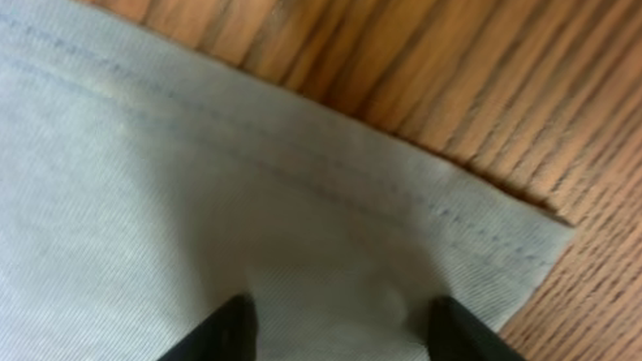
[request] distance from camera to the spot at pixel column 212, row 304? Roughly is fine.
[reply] It's 10 centimeters away.
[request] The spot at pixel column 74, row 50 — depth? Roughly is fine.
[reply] Its depth is about 8 centimeters.
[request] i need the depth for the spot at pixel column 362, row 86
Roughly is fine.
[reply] Maybe 8 centimeters.
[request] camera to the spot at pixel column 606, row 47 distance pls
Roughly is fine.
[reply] I'd say 7 centimeters.
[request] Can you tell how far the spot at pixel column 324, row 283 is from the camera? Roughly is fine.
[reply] I'd estimate 9 centimeters.
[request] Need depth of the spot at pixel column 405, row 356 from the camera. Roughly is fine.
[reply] Depth: 10 centimeters.
